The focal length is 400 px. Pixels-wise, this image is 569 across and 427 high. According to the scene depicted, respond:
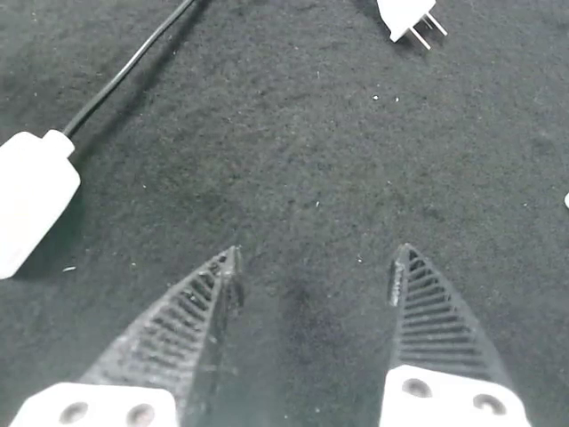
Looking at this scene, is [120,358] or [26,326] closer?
[120,358]

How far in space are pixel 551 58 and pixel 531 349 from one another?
0.142m

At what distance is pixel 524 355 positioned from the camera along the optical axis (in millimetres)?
158

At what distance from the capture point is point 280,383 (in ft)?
0.492

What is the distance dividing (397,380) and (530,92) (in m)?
0.174

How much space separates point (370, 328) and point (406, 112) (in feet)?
0.323

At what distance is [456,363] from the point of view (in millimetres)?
88

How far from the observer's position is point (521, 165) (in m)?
0.182

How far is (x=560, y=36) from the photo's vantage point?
206mm

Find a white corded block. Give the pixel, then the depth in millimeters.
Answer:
[27, 209], 148 millimeters

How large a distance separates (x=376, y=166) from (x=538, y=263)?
0.078 m

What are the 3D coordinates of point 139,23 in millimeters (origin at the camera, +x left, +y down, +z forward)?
(66, -86, 191)

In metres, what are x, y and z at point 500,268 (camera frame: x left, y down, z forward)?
(-0.091, 0.025, 0.168)

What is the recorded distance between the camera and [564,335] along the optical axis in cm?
16.1

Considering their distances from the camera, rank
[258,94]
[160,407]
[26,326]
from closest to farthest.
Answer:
1. [160,407]
2. [26,326]
3. [258,94]

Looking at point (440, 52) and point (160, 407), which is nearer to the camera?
point (160, 407)

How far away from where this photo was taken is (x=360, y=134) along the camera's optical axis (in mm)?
182

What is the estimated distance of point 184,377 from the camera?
0.086 m
